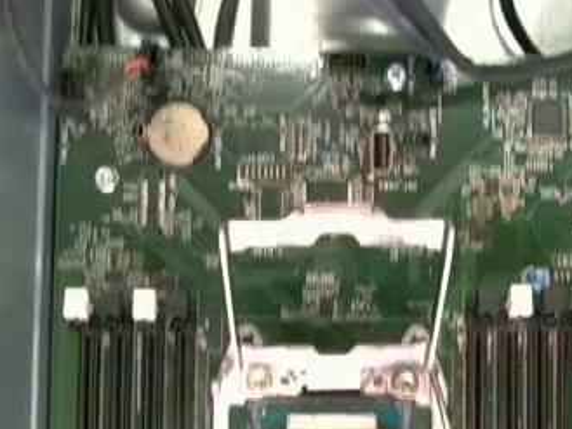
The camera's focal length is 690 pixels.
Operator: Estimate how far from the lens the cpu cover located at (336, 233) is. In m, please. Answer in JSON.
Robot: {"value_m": 0.218}
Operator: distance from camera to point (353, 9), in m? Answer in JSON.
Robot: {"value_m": 0.247}
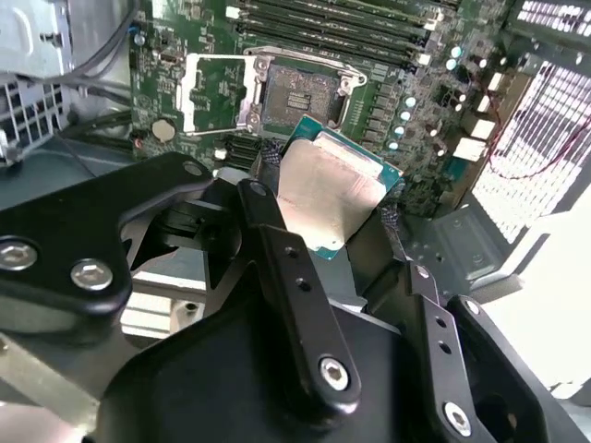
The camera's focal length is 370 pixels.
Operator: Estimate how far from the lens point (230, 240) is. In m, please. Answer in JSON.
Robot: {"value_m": 0.108}
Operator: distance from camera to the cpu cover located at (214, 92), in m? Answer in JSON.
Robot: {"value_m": 0.313}
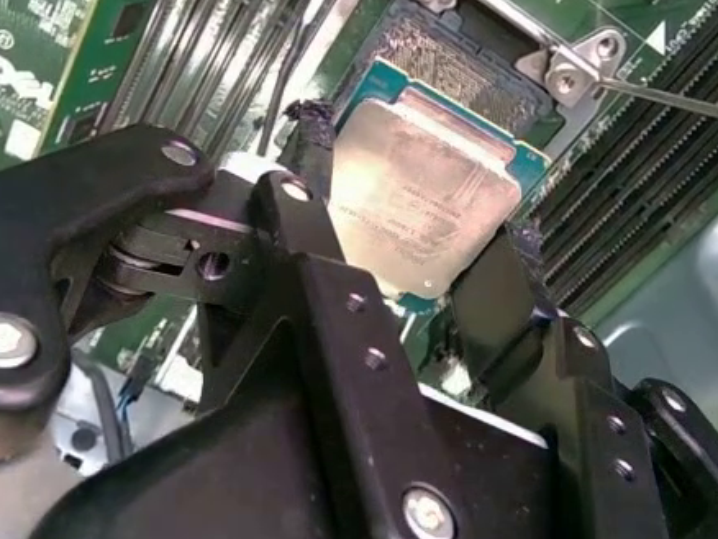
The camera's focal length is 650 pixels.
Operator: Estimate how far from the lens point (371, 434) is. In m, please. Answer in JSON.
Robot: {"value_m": 0.067}
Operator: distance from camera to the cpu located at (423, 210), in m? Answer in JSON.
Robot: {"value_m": 0.146}
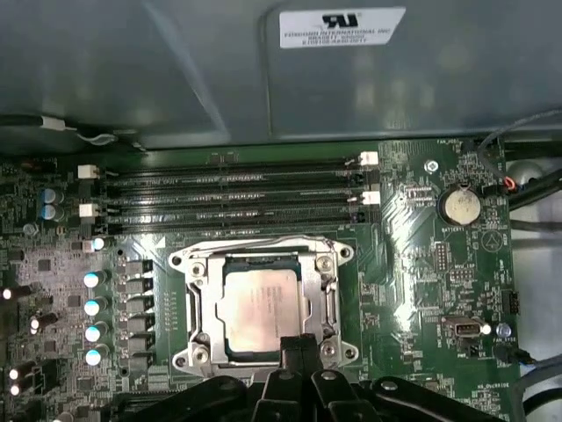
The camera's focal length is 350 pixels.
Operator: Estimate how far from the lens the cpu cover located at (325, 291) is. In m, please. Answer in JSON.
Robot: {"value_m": 0.189}
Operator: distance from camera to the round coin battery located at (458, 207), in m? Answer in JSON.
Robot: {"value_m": 0.192}
